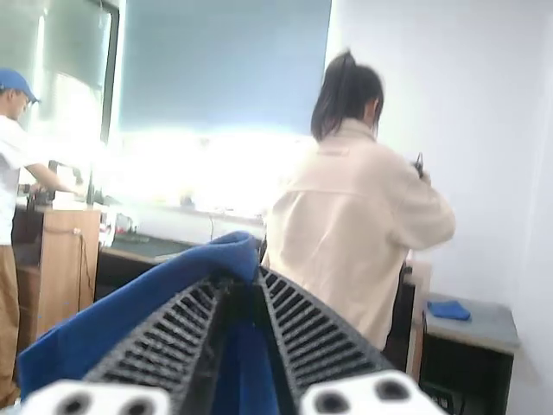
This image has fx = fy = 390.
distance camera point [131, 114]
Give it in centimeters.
277 cm
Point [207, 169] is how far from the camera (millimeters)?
2496 mm
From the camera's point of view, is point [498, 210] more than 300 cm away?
no
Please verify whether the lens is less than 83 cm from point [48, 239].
no
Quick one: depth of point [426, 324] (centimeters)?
153 cm
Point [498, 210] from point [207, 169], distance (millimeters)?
1618 mm
